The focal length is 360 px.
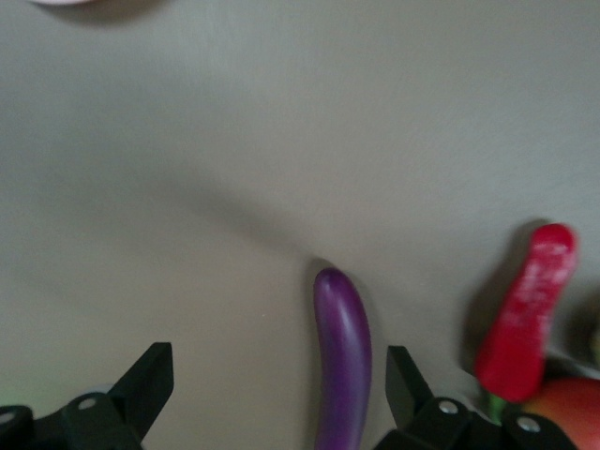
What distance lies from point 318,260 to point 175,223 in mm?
122

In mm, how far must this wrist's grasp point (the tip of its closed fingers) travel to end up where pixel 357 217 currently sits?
147

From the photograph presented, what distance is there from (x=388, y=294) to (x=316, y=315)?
0.207 ft

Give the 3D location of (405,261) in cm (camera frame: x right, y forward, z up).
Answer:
(8.1, 28.6, -2.5)

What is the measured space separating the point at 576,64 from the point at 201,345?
1.176 ft

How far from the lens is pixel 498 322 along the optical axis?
26.5 centimetres

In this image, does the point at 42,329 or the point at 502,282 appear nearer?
the point at 502,282

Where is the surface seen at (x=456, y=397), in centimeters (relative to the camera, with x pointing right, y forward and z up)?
(13.2, 31.1, -14.5)

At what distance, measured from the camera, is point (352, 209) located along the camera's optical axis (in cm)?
28.1

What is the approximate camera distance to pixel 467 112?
10.01 inches

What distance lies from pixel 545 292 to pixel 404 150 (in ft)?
0.455

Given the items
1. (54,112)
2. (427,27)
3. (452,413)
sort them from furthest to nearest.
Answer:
(54,112) > (427,27) > (452,413)

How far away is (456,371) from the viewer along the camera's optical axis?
30.5cm

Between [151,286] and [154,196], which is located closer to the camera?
[154,196]

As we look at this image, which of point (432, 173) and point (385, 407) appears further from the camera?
point (385, 407)

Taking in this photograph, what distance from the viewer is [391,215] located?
27.9 cm

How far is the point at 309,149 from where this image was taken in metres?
0.274

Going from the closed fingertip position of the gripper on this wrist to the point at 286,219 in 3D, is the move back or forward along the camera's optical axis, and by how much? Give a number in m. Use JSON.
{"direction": "forward", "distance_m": 0.125}

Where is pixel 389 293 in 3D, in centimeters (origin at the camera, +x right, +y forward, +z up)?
(7.0, 29.5, -5.3)

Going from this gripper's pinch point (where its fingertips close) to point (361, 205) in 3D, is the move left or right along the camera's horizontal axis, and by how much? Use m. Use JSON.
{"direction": "right", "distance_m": 0.055}

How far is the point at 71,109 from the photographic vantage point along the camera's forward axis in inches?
11.36

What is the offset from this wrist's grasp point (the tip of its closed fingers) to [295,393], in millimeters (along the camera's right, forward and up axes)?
(4, 164, -87)

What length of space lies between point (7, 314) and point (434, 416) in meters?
0.403

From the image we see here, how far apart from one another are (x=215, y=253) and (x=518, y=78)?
25.9 centimetres

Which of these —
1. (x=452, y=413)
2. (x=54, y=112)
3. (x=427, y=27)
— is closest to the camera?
(x=452, y=413)

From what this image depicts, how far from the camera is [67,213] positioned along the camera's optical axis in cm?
31.2

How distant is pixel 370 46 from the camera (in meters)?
0.252
